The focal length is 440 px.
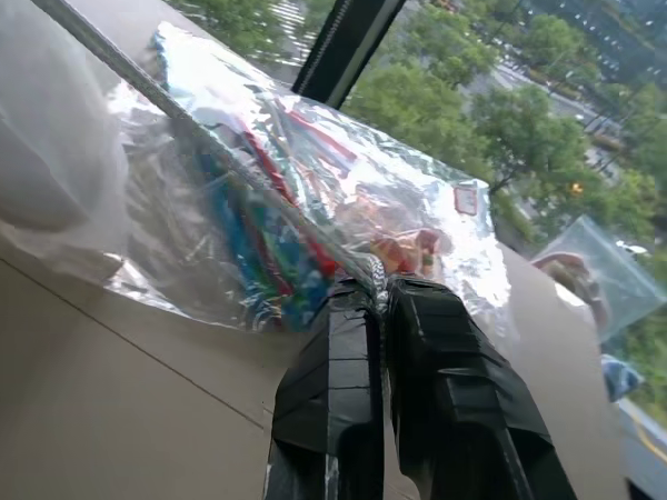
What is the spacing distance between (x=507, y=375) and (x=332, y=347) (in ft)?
0.09

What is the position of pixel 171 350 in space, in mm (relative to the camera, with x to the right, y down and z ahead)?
(-92, 57, 248)

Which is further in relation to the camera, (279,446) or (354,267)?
(354,267)

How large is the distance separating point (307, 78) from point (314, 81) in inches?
0.55

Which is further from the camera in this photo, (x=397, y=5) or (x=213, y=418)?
(x=397, y=5)

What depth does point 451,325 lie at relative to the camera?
0.232ft

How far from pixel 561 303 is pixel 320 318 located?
0.56 metres

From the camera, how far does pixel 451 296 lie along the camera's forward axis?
0.08 m

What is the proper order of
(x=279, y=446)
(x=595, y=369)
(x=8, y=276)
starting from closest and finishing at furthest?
(x=279, y=446), (x=8, y=276), (x=595, y=369)

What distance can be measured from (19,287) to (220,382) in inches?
4.69

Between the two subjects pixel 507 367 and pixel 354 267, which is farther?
pixel 354 267

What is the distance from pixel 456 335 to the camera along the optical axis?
2.70 inches

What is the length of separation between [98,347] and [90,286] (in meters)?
0.04

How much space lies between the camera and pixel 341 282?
9.2 cm

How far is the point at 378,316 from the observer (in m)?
0.08

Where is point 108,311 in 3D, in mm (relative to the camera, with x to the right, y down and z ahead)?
(-126, 35, 243)

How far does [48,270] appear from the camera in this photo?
241 mm

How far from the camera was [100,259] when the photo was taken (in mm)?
248

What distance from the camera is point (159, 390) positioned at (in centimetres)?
23.2

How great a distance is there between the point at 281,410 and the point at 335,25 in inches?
32.22

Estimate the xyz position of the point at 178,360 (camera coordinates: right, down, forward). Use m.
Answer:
(-0.087, 0.062, 0.246)

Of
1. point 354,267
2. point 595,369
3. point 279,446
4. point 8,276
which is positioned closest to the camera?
point 279,446

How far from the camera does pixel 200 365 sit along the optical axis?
0.822 ft
